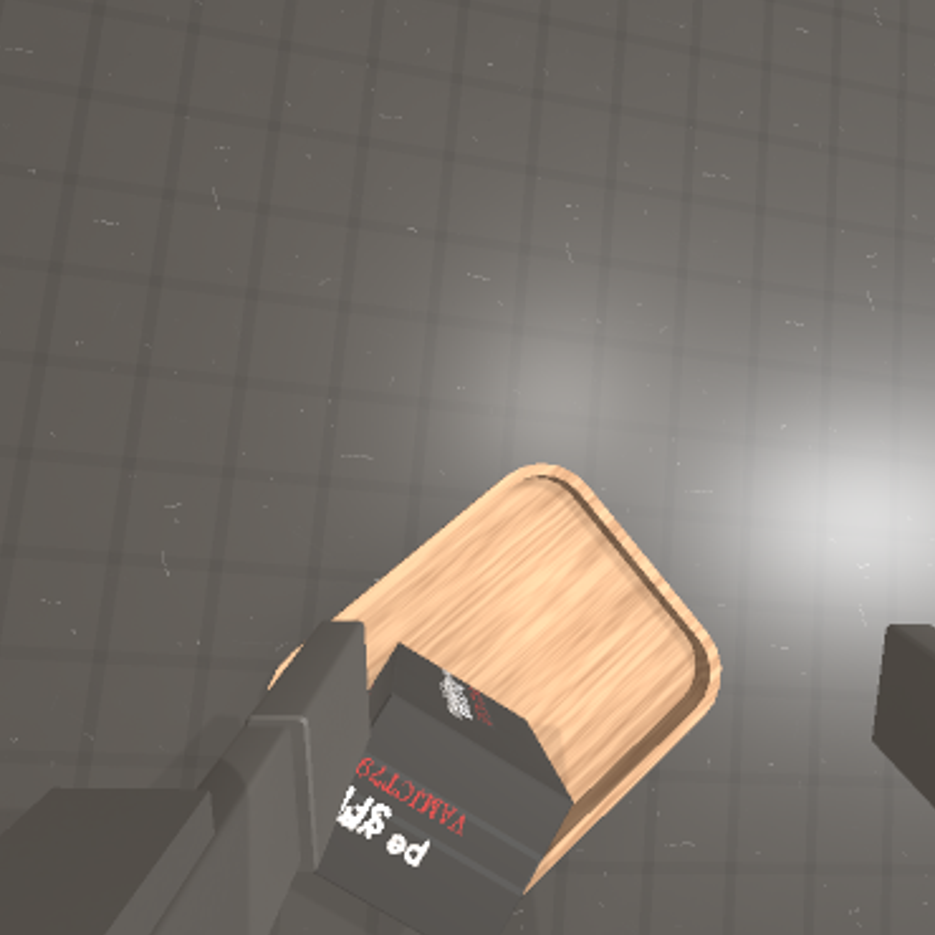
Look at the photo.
From the fingertips, how would one move along the gripper's axes to arrive at the box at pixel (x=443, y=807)? Answer in centimeters. Number only. Count right and up and forward as positive.
=> -4.2, -6.5, +4.4
The gripper needs to line up with the tray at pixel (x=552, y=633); what side-to-side move does that take? Answer in centimeters. Number only. Use signs: + is right.
=> -0.5
quick one: wrist camera frame, up or down for the fingers to point at pixel (x=842, y=736)
=> down
